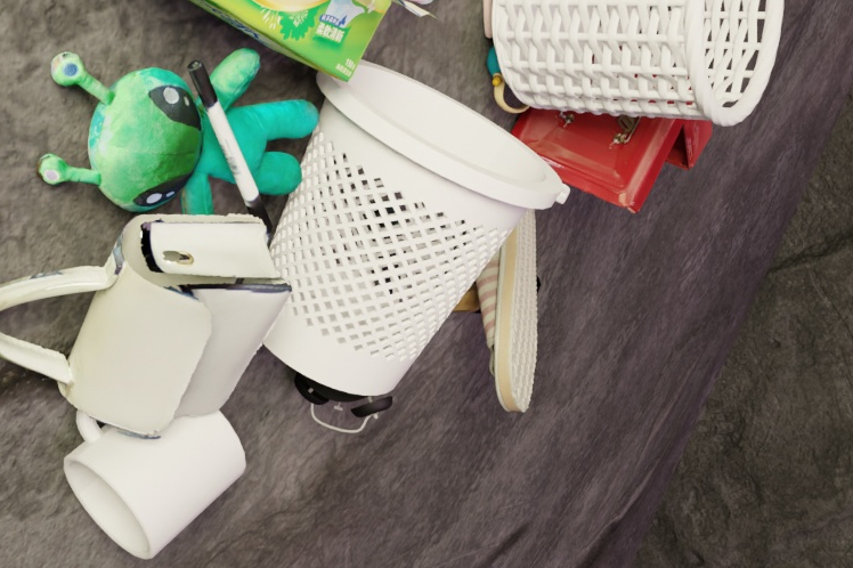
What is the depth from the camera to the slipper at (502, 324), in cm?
108.0
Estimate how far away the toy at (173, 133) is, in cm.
65.0
